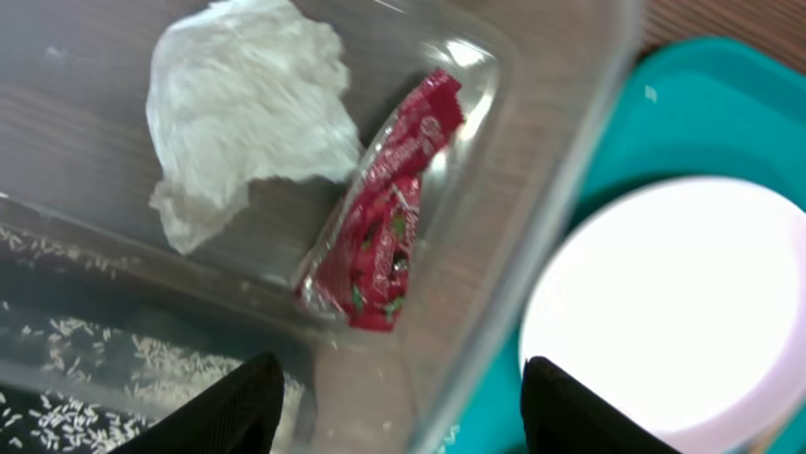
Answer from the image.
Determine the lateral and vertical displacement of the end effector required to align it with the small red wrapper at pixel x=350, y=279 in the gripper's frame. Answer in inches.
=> The in-plane displacement from the gripper axis to the small red wrapper at pixel x=350, y=279 amounts to 1.1 inches to the left and 1.8 inches down.
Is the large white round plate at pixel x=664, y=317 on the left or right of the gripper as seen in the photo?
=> Right, I think.
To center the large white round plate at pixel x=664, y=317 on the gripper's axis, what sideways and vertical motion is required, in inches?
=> Shift 6.4 inches to the right and 3.4 inches down.
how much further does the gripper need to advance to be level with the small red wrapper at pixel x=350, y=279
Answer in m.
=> About 0.108 meters, forward only.
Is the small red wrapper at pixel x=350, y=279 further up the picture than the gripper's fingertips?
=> Yes.
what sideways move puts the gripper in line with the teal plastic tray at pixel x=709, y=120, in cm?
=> Probably 16.9 centimeters to the right.
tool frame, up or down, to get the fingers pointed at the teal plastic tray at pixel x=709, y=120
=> To aim directly at the teal plastic tray at pixel x=709, y=120, the end effector must shift, in its own frame, up.
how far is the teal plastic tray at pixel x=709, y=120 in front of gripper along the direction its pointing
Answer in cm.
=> 15.7 centimeters or so.
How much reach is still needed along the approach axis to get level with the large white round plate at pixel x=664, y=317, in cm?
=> About 13.1 centimeters, forward only.
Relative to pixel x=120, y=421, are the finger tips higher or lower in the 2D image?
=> In the 2D image, the finger tips appear higher than pixel x=120, y=421.
